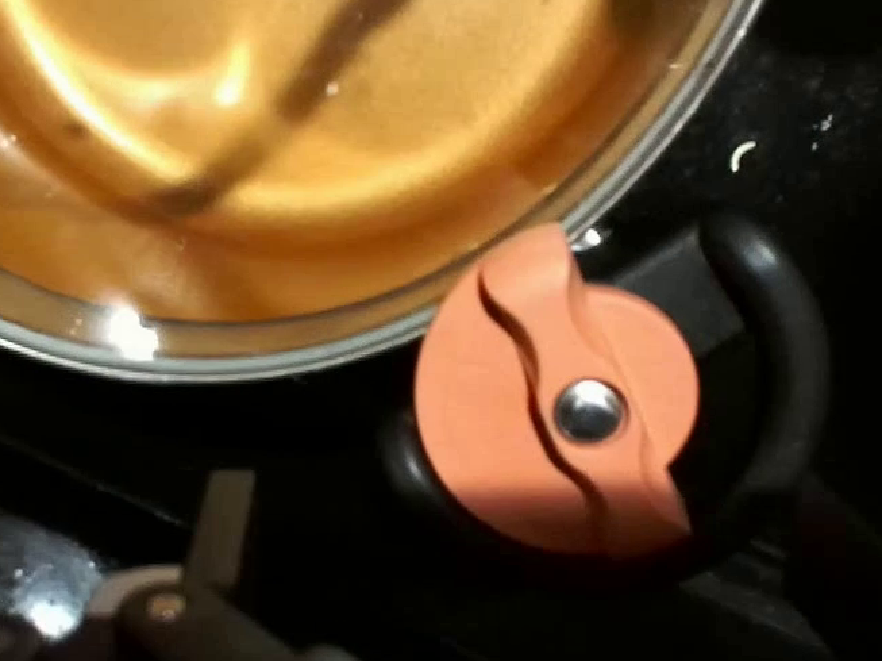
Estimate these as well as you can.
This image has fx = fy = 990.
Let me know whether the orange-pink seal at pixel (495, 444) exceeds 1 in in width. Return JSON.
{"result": true}

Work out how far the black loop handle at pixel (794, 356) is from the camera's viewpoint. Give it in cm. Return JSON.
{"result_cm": 17.4}

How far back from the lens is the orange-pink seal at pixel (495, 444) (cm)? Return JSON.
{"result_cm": 18.4}

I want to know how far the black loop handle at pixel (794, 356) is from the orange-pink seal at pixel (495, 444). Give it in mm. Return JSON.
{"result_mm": 54}

